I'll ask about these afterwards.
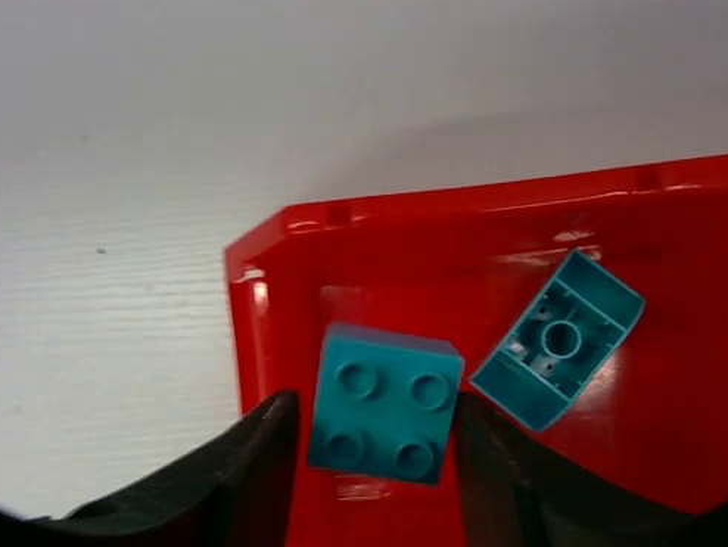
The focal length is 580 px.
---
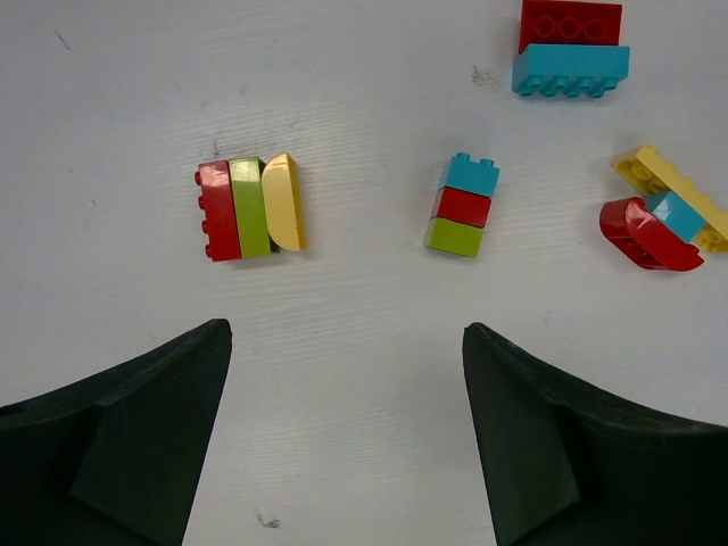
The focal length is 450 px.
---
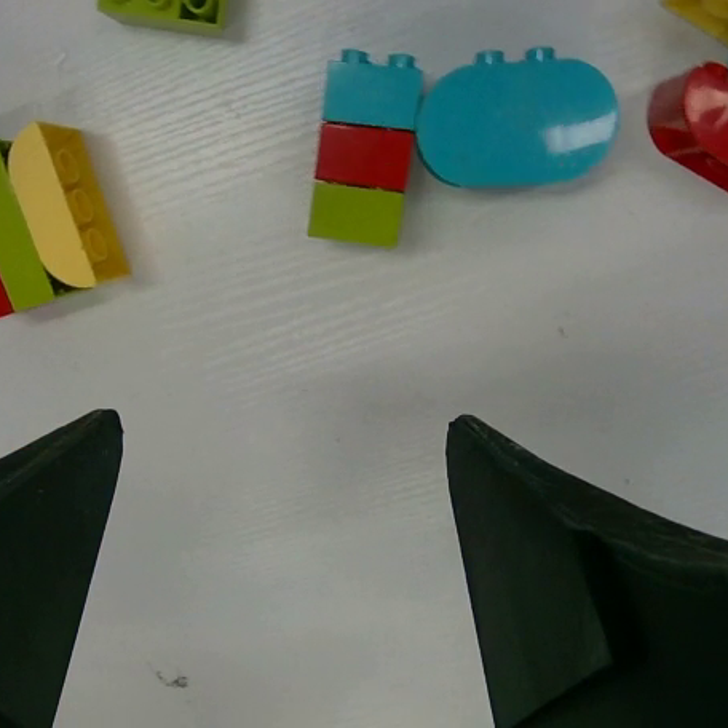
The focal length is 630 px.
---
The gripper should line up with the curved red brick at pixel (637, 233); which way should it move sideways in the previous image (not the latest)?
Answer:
right
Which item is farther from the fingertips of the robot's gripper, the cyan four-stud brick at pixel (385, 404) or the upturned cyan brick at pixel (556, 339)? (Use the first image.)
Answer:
the upturned cyan brick
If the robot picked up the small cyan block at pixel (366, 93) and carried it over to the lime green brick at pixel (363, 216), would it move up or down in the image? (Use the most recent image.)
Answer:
down
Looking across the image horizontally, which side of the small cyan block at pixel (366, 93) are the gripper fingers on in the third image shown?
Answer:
left
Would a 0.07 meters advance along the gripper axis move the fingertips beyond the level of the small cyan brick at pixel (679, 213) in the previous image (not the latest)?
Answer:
no
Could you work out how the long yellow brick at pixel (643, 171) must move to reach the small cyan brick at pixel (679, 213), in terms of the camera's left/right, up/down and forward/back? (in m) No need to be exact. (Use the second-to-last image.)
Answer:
0.02 meters right, 0.03 meters down, 0.01 meters back
